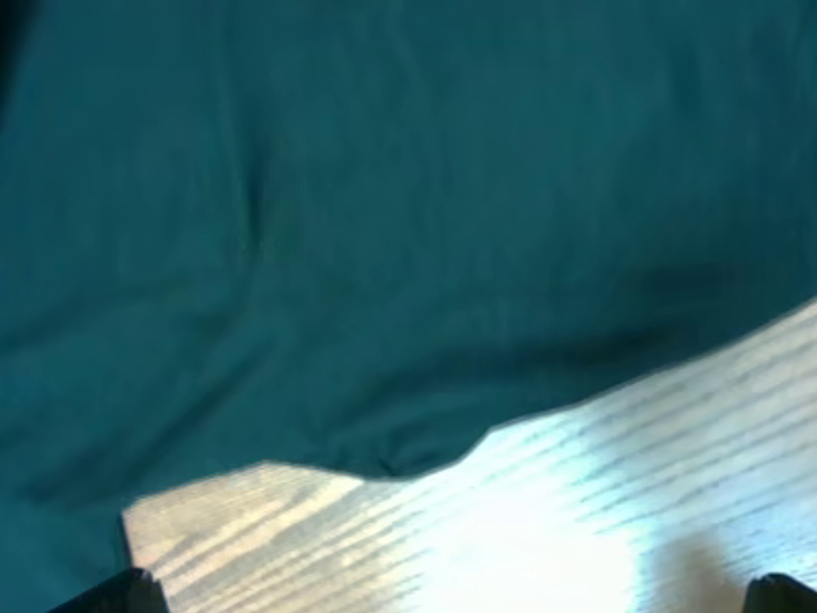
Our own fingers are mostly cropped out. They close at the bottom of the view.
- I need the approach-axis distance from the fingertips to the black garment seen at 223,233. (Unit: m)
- 0.255 m or so.
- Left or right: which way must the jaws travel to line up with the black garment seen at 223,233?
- Should be left.
